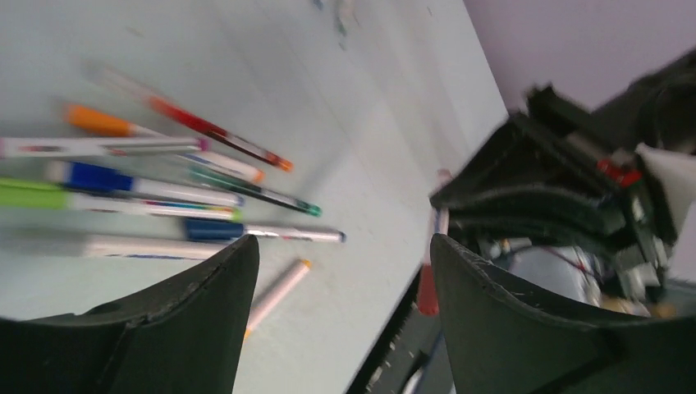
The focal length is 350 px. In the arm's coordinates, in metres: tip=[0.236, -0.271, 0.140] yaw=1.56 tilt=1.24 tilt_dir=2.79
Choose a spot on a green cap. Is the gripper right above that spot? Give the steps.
Green cap: at (22, 193)
Where the gripper would land: (211, 254)
Error right in the image ≈ -0.102 m
Error up in the image ≈ 0.025 m
Image right, in the arm's axes = (cos(yaw), sin(yaw)) = (cos(1.56), sin(1.56)) = (0.011, 1.000)
Image up, in the arm's axes = (-sin(yaw), cos(yaw)) = (-1.000, 0.011)
Move = error right · image right + error up · image up = -0.102 · (0.011, 1.000) + 0.025 · (-1.000, 0.011) = (-0.026, -0.102) m
Target = tip + move = (0.236, -0.271) + (-0.026, -0.102) = (0.210, -0.373) m
Length of the move = √((-0.026)² + (-0.102)²) = 0.105 m
Lined up (within 0.02 m)? 0.105 ≥ 0.02, so no
